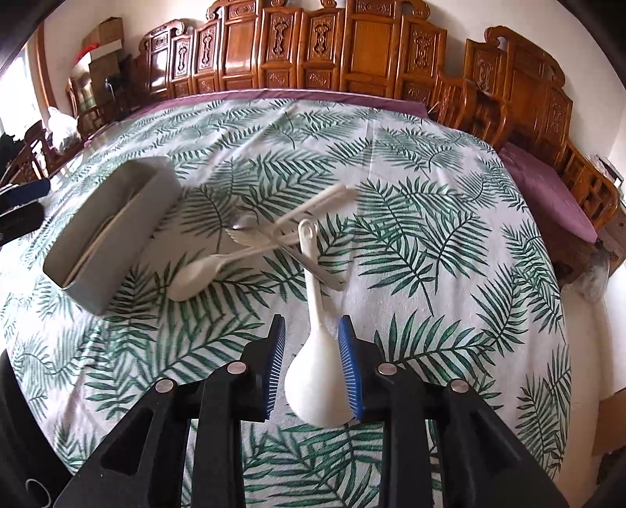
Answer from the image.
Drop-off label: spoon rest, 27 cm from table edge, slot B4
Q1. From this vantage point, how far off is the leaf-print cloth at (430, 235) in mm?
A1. I'd estimate 237mm.

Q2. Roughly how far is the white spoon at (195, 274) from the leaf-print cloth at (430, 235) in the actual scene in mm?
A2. They're about 237mm apart.

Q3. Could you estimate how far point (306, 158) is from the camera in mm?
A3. Somewhere near 321mm.

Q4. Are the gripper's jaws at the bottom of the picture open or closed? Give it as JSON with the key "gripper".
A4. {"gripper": "open"}

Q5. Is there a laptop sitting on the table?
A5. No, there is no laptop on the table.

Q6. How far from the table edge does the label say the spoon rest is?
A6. The label says the spoon rest is 27 cm from the table edge.

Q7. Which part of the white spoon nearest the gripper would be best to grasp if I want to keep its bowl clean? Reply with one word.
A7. Handle

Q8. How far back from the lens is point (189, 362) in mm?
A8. Point (189, 362) sits about 159mm away.

